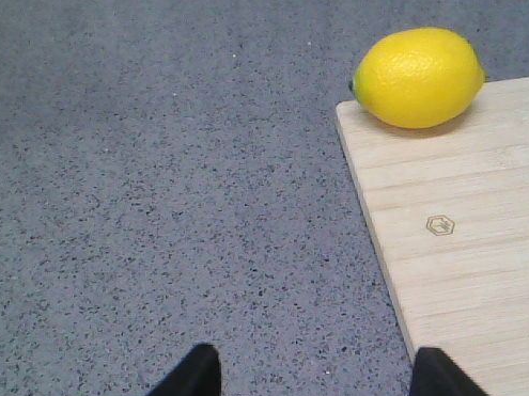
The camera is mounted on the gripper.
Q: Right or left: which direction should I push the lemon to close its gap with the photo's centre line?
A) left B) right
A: A) left
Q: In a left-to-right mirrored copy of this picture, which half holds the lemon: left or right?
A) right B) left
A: B) left
